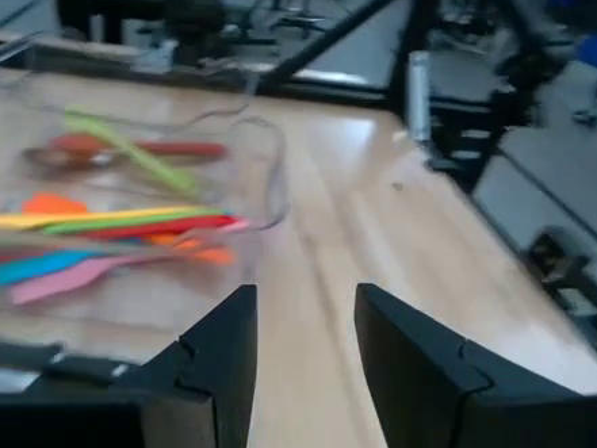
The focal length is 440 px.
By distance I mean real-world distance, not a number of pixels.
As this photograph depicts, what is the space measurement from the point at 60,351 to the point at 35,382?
0.02 meters

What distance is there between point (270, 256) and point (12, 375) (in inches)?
8.63

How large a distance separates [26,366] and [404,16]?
716mm

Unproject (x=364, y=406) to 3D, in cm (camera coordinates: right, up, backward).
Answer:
(4.4, -12.2, -29.7)

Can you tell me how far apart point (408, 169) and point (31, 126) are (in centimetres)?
48.4

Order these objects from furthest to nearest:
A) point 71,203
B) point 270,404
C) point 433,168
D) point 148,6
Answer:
1. point 148,6
2. point 433,168
3. point 71,203
4. point 270,404

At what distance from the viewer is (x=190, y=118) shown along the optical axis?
0.61m

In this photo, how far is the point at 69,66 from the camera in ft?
2.17

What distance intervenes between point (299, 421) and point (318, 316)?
3.68 inches

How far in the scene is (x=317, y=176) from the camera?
0.55m

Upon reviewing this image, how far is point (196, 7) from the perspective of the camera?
0.65 meters

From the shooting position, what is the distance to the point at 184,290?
344 mm

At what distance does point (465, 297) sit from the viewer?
41.3 cm

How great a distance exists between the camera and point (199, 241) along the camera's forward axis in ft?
1.17

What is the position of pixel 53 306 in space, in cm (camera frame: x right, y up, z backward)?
(-17.6, -6.0, -30.1)

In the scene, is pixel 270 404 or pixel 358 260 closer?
pixel 270 404

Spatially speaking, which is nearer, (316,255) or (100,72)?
(316,255)

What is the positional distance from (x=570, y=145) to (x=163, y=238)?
12.478 feet

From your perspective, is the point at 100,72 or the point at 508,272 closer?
the point at 508,272

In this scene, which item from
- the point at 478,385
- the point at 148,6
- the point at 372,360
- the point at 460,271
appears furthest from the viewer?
the point at 148,6

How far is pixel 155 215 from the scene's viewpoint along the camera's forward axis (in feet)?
1.22

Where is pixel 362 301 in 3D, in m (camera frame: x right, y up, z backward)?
(0.015, -0.018, -0.104)

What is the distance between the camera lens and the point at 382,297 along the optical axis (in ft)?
0.32
